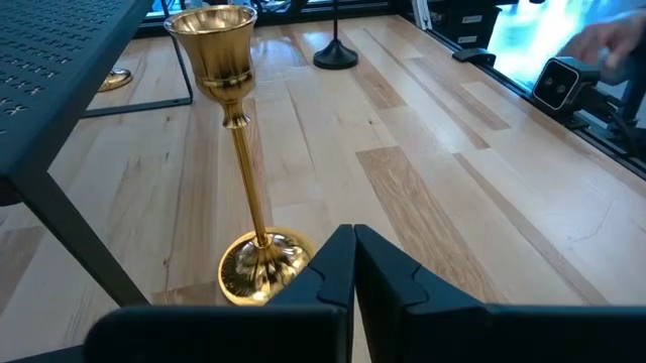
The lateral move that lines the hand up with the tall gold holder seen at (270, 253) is 4.7 centimeters left.
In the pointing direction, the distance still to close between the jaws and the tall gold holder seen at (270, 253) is 9.0 centimeters.
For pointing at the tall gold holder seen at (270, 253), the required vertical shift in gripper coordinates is down.
